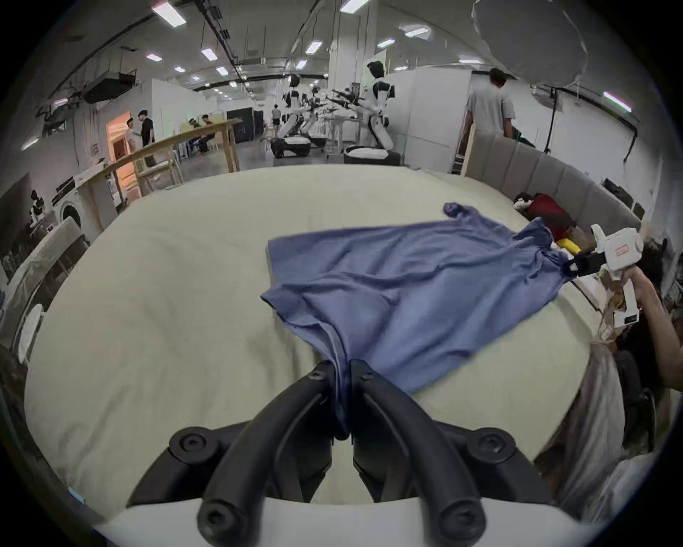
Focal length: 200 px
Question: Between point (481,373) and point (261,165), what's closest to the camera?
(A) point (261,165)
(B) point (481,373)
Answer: (B)

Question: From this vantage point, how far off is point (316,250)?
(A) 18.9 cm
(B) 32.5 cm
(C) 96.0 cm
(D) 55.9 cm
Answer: (B)

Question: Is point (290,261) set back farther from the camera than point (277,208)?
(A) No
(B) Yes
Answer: (A)

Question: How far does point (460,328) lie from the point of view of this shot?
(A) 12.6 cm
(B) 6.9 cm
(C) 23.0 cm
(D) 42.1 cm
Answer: (C)

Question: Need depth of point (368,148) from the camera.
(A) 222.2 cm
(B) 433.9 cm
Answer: (A)

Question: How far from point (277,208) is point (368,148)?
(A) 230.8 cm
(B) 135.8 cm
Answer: (A)

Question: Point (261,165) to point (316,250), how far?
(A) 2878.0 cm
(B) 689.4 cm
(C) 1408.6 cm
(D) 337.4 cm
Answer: (D)

